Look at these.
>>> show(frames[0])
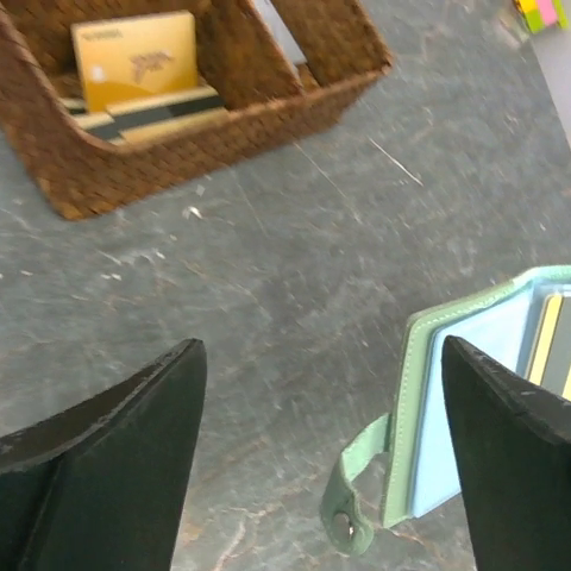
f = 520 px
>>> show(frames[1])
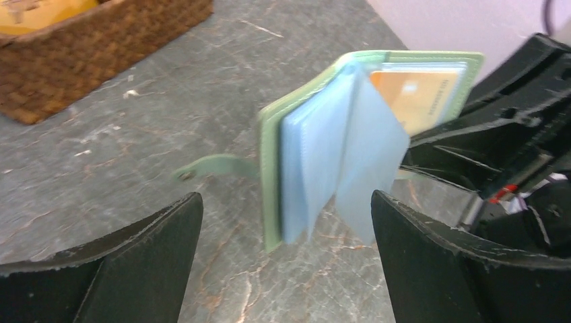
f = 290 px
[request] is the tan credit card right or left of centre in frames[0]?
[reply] Left.
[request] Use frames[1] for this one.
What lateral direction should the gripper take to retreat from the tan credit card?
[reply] Left.
